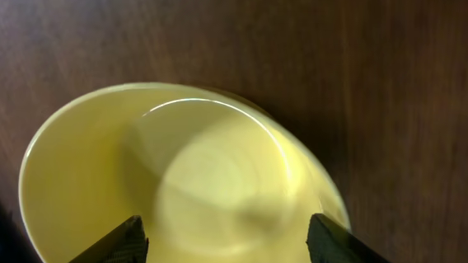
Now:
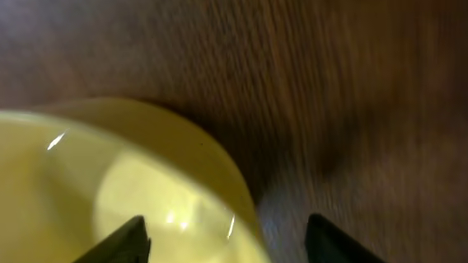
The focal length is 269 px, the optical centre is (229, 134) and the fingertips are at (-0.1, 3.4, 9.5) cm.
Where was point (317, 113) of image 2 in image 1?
[372, 115]
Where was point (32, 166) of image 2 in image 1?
[118, 139]
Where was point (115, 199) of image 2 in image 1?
[181, 177]
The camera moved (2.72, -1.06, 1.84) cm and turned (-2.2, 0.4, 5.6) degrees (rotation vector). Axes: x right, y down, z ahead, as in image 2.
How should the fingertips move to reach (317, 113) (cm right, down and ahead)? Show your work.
Same point in image 1: (372, 115)
Lens distortion: small
With the camera's turn undone = (372, 115) rotated by (2.2, -0.4, -5.6) degrees = (367, 91)
Shift in x = 367 − 317 = 50 px
Pixels from centre = 367 − 229 = 138 px
Depth = (focal length × move right − pixels from centre × move ahead) ÷ shift = (269 × 2.72 − 138 × 1.84) ÷ 50 = (731.68 − 253.92) ÷ 50 = 477.76 ÷ 50 = 9.6 cm
Right of the camera = (x − centre x) × depth ÷ focal length = (317 − 229) × 9.6 ÷ 269 = 3.1 cm
Down from the camera = (y − centre y) × depth ÷ focal length = (113 − 134) × 9.6 ÷ 269 = -0.7 cm
From the fingertips = (right, down, depth) − fingertips = (3.1, -0.7, 9.6) − (-0.1, 3.4, 9.5) = (3.2, -4.1, 0.1) cm
Between the fingers? no
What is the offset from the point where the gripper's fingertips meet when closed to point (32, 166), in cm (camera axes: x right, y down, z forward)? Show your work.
Same point in image 1: (118, 139)
Lens distortion: small
With the camera's turn undone = (118, 139) rotated by (2.2, -0.4, -5.6) degrees = (116, 140)
Shift in x = 116 − 32 = 84 px
Pixels from centre = 116 − 229 = -113 px
Depth = (focal length × move right − pixels from centre × move ahead) ÷ shift = (269 × 2.72 − (-113) × 1.84) ÷ 84 = (731.68 − (-207.92)) ÷ 84 = 939.6 ÷ 84 = 11.2 cm
Right of the camera = (x − centre x) × depth ÷ focal length = (32 − 229) × 11.2 ÷ 269 = -8.2 cm
Down from the camera = (y − centre y) × depth ÷ focal length = (166 − 134) × 11.2 ÷ 269 = 1.3 cm
From the fingertips = (right, down, depth) − fingertips = (-8.2, 1.3, 11.2) − (-0.1, 3.4, 9.5) = (-8.1, -2.1, 1.7) cm
Between the fingers? no
